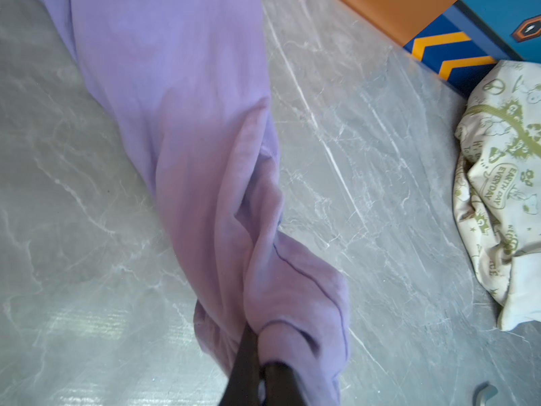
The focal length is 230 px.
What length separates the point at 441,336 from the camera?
34.4 centimetres

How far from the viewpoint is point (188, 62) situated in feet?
0.693

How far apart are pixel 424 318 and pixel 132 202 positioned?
402 mm

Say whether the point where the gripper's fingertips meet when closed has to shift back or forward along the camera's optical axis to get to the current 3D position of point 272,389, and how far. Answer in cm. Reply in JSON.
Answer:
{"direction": "back", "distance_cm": 3.3}

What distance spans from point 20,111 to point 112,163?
78mm

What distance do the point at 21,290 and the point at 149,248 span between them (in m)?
0.090

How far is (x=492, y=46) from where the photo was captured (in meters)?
0.426

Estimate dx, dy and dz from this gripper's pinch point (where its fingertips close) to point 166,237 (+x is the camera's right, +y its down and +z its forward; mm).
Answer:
(-94, -20, 117)

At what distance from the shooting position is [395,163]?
14.23 inches

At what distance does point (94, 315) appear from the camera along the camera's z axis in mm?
182

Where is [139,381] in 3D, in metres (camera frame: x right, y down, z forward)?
(-0.110, 0.139, 0.188)

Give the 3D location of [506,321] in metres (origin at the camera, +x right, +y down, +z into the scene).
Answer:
(0.383, 0.180, 0.388)

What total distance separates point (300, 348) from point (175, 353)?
179mm

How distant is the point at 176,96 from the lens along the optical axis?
0.679 ft

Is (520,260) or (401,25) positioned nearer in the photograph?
(520,260)

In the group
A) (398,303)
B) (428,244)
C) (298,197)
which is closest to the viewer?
(298,197)

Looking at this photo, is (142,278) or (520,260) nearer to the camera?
(142,278)

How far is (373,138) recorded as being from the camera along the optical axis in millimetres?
350

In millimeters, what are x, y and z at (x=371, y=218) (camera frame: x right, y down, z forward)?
(140, 20, 323)

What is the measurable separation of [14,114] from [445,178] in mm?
566

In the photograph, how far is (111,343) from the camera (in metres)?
0.184

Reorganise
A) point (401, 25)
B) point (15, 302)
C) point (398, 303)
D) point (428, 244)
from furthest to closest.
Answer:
point (401, 25)
point (428, 244)
point (398, 303)
point (15, 302)

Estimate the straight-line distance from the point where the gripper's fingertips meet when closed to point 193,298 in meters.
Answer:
0.143

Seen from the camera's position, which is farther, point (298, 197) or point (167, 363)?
point (298, 197)

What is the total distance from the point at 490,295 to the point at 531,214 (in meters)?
0.139

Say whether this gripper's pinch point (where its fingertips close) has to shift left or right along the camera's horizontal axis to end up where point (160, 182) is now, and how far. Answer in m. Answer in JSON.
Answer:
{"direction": "left", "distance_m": 0.090}

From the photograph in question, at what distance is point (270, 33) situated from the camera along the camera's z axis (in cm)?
30.0
